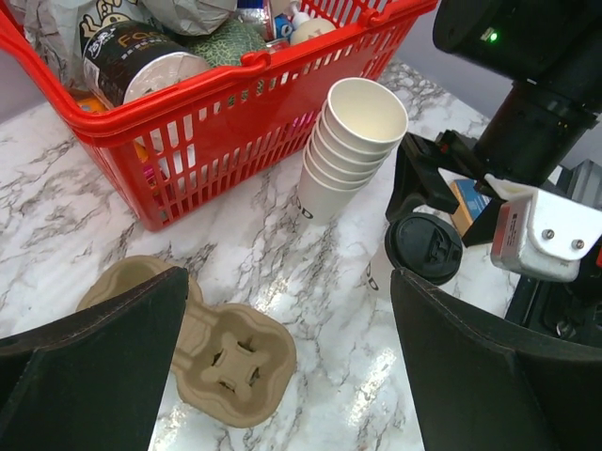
What is the distance that the fingertips are from the black lid? -> Distance is 294 millimetres.
What is the distance that the fingertips are from the brown pulp cup carrier? -> Distance is 285 millimetres.
What is the distance that the fingertips are from the paper cup at (367, 116)? -> Distance is 314 millimetres.
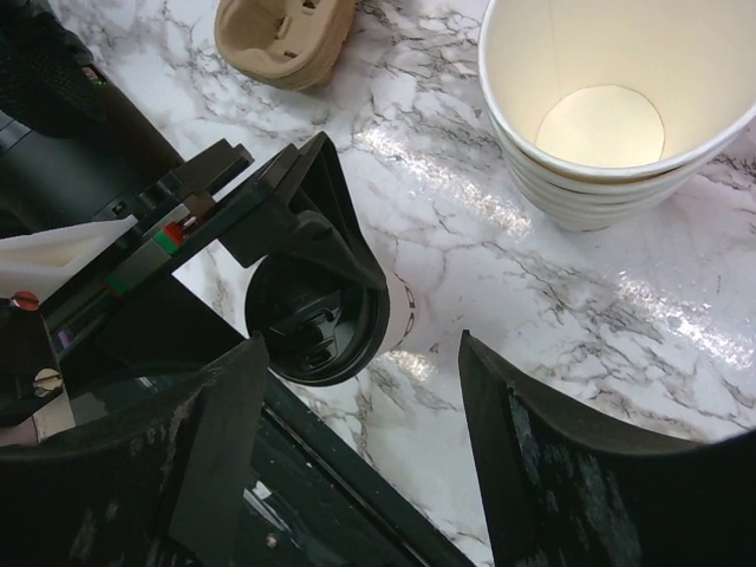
What is the distance that the fingertips are from the brown pulp cup carrier? -> Distance is 342 millimetres.
What is the distance that the fingertips are from the paper cup at (612, 91)? -> Distance is 187 millimetres.
